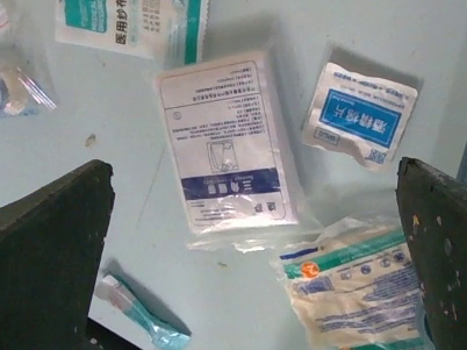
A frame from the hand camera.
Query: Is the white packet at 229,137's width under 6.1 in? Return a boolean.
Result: True
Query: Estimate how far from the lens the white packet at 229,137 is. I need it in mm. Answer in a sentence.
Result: From the lens, the white packet at 229,137 is about 272 mm away.
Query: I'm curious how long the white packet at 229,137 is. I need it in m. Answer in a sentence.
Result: The actual length of the white packet at 229,137 is close to 0.095 m.
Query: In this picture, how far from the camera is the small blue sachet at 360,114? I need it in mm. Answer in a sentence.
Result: From the viewpoint of this photo, the small blue sachet at 360,114 is 265 mm away.
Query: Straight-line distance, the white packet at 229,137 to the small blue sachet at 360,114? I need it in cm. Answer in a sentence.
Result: As the crow flies, the white packet at 229,137 to the small blue sachet at 360,114 is 7.1 cm.
